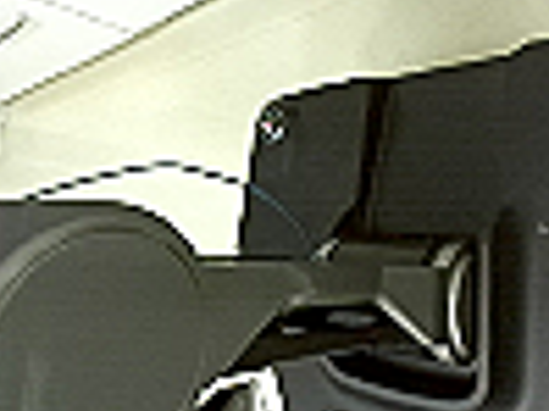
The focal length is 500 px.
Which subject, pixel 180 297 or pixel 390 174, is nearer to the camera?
pixel 180 297

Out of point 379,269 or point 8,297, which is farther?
point 379,269

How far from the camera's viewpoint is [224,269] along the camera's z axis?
283 millimetres

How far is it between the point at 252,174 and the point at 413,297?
1.443 feet

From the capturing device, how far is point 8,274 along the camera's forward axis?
21.9 centimetres

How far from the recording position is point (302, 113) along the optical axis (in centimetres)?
77.4

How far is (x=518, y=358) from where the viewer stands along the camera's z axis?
18.82 inches

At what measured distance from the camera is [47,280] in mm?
225

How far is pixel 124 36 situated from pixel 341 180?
1096mm

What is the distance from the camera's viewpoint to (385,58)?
978 millimetres

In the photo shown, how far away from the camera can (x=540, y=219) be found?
0.485m

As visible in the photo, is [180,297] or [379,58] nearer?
[180,297]

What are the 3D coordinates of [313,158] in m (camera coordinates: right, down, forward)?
(0.059, -0.070, 0.743)

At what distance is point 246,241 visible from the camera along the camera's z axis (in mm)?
810

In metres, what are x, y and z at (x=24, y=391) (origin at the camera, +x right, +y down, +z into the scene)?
(-0.099, 0.075, 0.217)

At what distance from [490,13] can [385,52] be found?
0.215 metres

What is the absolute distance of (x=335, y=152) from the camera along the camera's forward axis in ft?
2.340

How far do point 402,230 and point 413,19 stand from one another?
1.658 ft

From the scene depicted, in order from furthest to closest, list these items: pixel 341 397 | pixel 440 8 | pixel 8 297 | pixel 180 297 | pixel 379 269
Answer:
pixel 440 8 > pixel 341 397 > pixel 379 269 > pixel 180 297 > pixel 8 297

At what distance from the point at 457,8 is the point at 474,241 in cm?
56.0

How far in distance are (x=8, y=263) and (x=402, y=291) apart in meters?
0.304

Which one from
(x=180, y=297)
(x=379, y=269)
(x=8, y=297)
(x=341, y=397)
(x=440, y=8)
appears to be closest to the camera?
(x=8, y=297)

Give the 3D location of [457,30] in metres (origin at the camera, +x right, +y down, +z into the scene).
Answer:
(0.334, -0.320, 0.875)
